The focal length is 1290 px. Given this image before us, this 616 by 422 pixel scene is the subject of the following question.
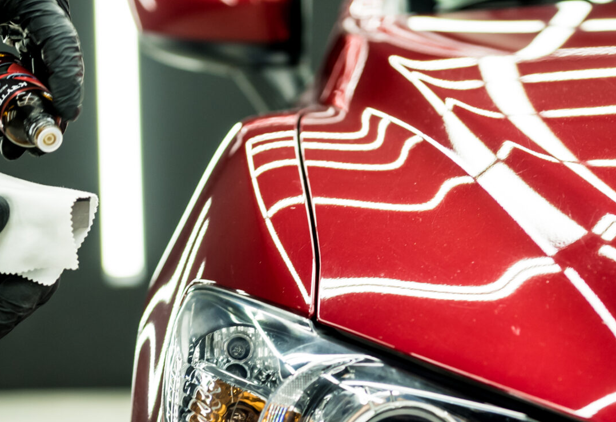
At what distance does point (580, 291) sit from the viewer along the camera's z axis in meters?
0.71

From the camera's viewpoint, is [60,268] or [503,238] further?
[60,268]

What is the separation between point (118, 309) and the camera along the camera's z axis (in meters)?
4.78

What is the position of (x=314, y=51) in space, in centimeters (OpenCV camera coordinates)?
(3, -62, 508)

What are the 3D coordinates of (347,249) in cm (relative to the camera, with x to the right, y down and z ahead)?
(2, 2, 77)

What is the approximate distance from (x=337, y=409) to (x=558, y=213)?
179 mm

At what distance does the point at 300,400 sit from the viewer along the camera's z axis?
728mm

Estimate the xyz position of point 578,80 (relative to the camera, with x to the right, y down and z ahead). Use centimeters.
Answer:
(21, -10, 99)

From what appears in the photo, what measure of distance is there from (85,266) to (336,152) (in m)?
3.96

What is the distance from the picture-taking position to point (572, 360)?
68 cm

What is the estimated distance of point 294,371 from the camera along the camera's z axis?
73cm

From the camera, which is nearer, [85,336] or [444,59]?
[444,59]

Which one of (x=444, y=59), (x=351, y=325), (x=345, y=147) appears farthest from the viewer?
(x=444, y=59)

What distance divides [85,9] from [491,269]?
4225 millimetres

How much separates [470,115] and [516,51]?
0.20 metres

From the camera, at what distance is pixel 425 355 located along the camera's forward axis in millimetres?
702

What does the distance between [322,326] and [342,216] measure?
0.30 feet

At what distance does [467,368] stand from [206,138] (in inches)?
164

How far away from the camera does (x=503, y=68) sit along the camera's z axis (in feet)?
3.43

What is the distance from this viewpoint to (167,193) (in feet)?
15.8

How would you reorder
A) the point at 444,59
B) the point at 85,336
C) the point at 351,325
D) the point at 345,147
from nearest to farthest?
the point at 351,325 < the point at 345,147 < the point at 444,59 < the point at 85,336

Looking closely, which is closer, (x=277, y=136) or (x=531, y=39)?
(x=277, y=136)

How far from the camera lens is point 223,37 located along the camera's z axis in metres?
1.55
